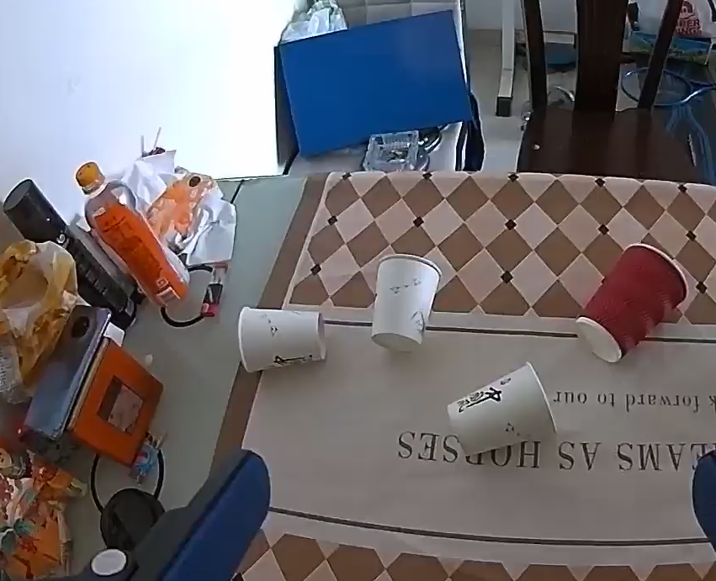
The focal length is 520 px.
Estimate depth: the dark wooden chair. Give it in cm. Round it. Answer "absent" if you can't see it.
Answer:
Approx. 115 cm.
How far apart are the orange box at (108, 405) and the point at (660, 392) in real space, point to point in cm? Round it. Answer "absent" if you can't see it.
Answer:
Approx. 61 cm.
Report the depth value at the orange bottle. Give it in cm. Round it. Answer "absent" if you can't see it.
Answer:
Approx. 61 cm.
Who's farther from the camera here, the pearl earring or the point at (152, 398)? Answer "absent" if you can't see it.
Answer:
absent
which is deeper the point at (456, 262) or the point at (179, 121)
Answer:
The point at (179, 121).
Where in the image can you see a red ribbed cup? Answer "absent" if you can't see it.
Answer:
(630, 300)
